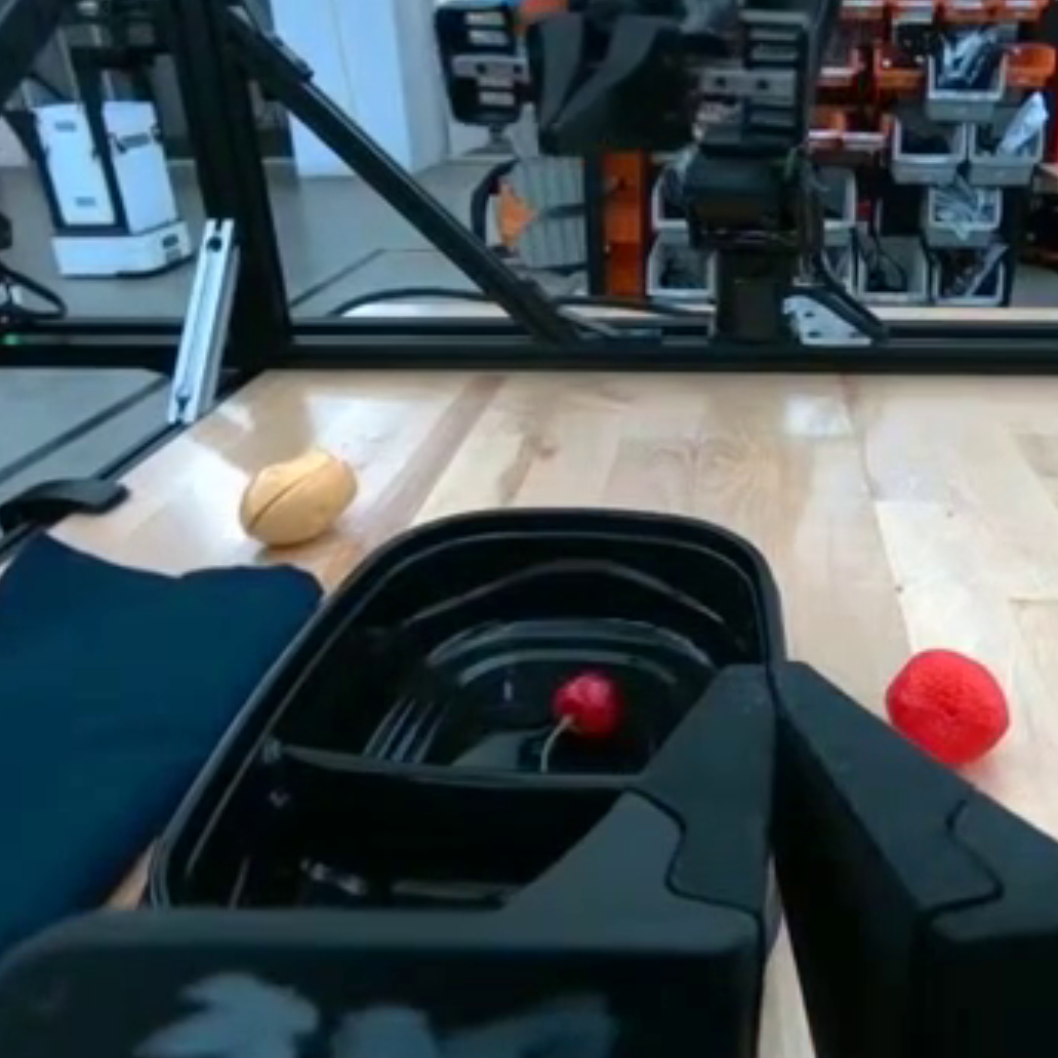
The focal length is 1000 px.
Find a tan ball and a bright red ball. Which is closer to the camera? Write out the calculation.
Tan ball: pixel (302, 487), depth ≈ 46.5 cm
Bright red ball: pixel (588, 702), depth ≈ 33.7 cm
Compare the depths: 33.7 < 46.5
Closer to the camera: bright red ball
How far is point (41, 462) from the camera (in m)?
2.52
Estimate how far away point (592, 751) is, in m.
0.34
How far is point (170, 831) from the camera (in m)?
0.25
